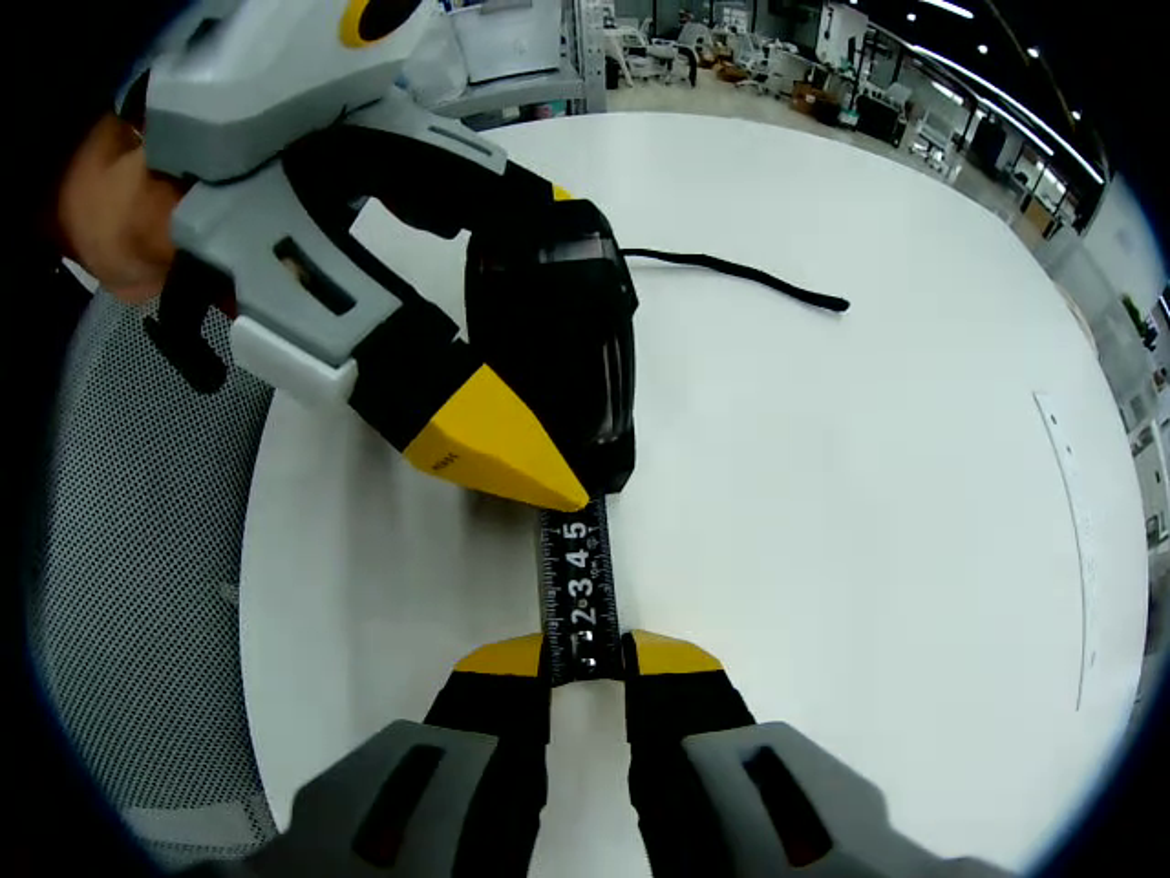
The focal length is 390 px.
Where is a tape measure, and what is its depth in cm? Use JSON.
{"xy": [578, 604], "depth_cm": 11.5}
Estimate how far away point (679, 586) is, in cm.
13.2
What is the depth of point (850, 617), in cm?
12.0
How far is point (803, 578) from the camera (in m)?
0.129
